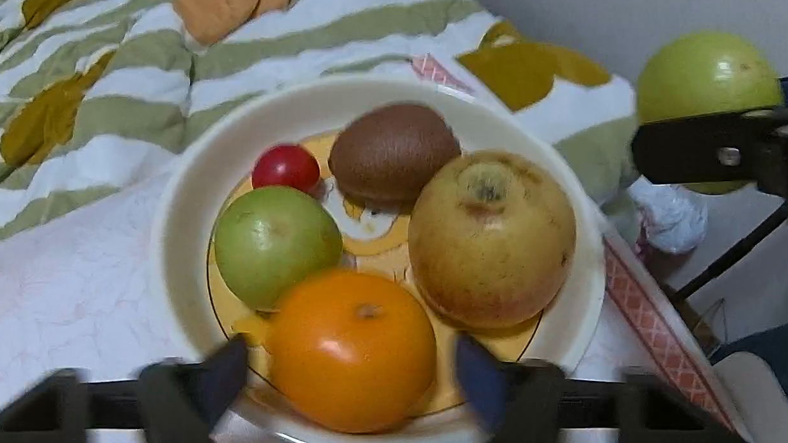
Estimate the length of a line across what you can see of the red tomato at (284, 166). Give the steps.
True span ~ 3.1 cm
Edge pixels: (255, 164), (318, 170)
Span in the image = sqrt((318 - 255)**2 + (170 - 164)**2) = 63 px
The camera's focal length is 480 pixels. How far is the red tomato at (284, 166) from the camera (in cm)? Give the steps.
Depth = focal length * true span / span in the image = 480 * 3.1 / 63 = 23.6 cm
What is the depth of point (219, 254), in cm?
18.4
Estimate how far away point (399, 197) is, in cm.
22.8
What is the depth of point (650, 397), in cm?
8.3
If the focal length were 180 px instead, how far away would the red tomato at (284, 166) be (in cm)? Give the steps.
Depth = focal length * true span / span in the image = 180 * 3.1 / 63 = 8.9 cm
